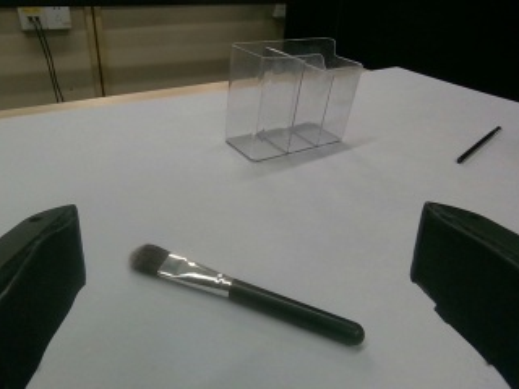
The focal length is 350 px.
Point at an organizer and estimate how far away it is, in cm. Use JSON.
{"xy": [292, 81], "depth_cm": 31.6}
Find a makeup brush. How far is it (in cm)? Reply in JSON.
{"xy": [153, 261], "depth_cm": 22.9}
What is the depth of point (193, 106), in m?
0.471
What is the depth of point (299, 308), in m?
0.195
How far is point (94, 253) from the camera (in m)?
0.236
